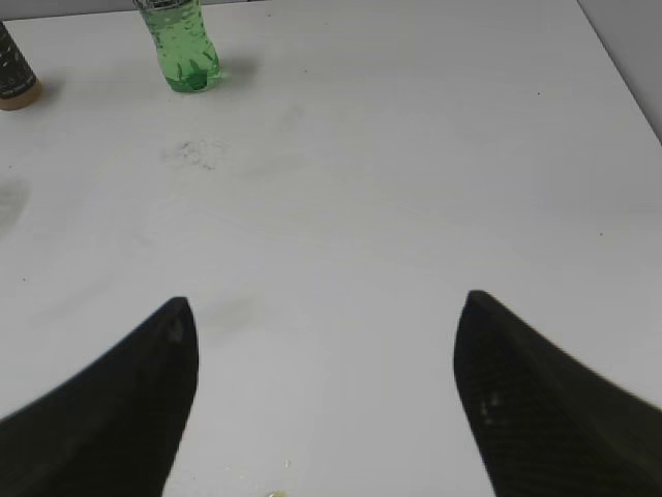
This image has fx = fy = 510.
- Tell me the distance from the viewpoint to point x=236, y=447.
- Maybe 32.7 cm.
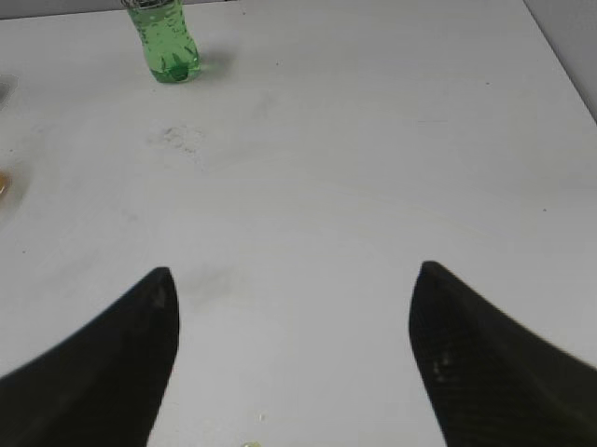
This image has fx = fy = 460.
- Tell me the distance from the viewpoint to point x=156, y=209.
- Maybe 43.1 cm.
